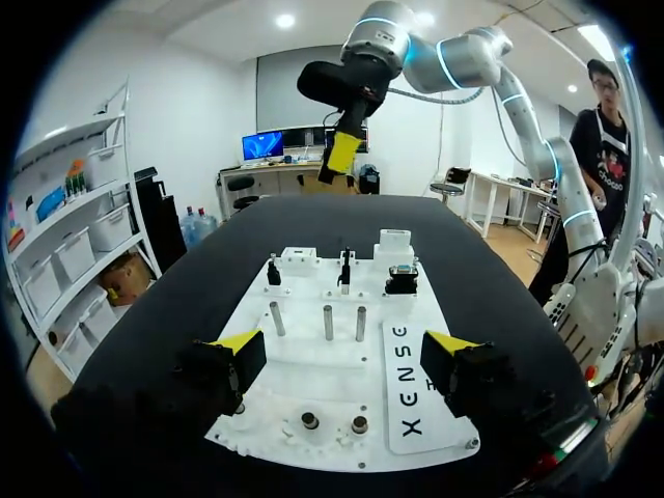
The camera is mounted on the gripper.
Query: For this image, determine the depth of the spot at (280, 146). No need to be exact.
Result: 9 feet.
Query: How far apart are the spot at (280, 146) and the spot at (478, 251) in real space, point to point? No need to be exact.
Result: 10 feet.
Query: Give the 3D distance separating the spot at (432, 393) and the spot at (426, 163). No need to be exact.
Result: 10 feet.
Query: Guess how far the spot at (426, 163) is from the lens. No need to be exact.
Result: 9 feet.
Query: How far does the camera sit from the spot at (369, 148)? No need to be exact.
Result: 9 feet.
